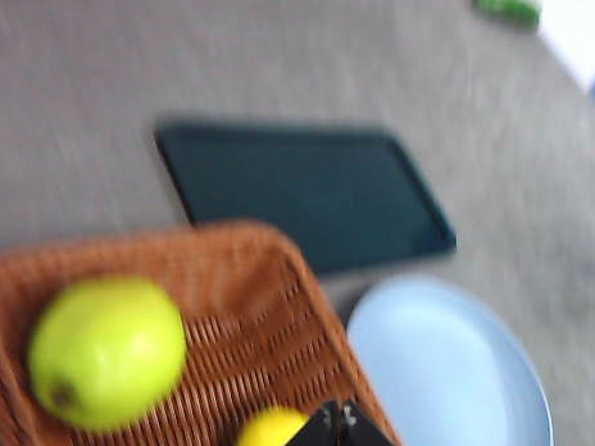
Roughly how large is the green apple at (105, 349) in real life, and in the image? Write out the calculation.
Real size ≈ 7.7 cm
Endpoints: (92, 279), (121, 426)
Apparent size = √((121 - 92)² + (426 - 279)²) = 150 px
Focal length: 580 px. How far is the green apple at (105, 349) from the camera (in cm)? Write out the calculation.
Distance from the camera = focal length · real size / apparent size = 580 · 7.7 / 150 = 29.8 cm
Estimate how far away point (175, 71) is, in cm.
52.4
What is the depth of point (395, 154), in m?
0.614
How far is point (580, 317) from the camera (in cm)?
63.4
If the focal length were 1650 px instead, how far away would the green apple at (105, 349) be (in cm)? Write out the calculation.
Distance from the camera = focal length · real size / apparent size = 1650 · 7.7 / 150 = 84.7 cm
